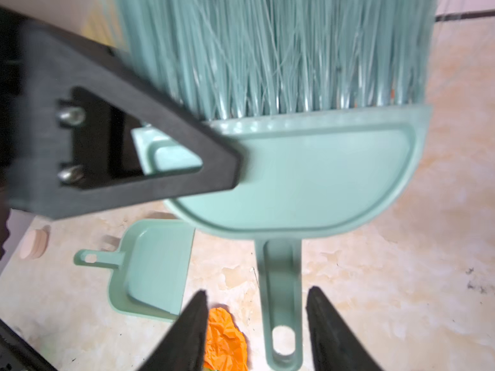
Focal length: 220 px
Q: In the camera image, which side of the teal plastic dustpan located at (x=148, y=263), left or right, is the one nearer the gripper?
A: right
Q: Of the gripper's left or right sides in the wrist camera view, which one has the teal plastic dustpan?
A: left
